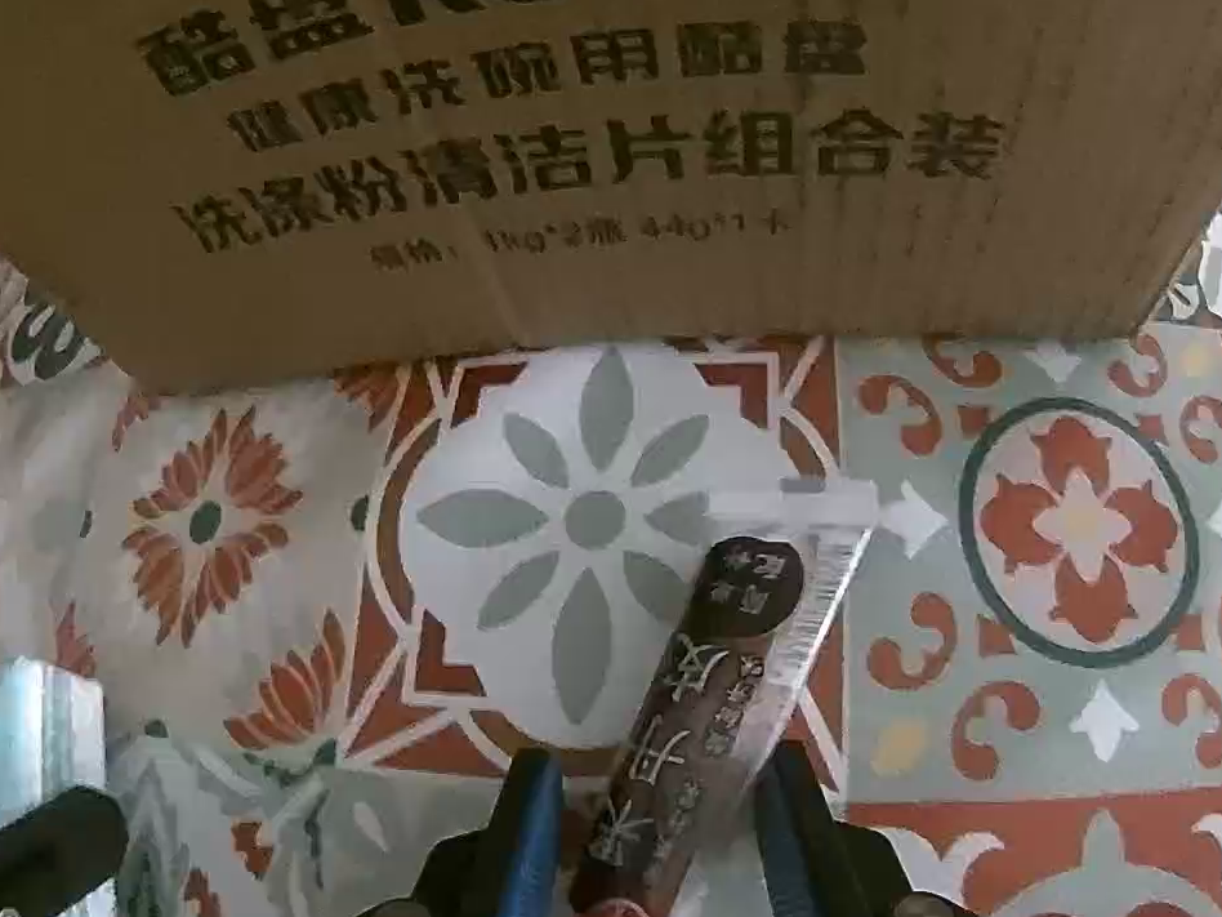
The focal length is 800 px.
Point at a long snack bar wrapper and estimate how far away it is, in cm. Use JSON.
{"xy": [783, 556], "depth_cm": 12.5}
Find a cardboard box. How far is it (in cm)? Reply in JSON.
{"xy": [317, 27], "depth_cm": 7.9}
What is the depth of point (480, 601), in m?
0.145
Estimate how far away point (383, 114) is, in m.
0.095
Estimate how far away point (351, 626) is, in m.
0.146
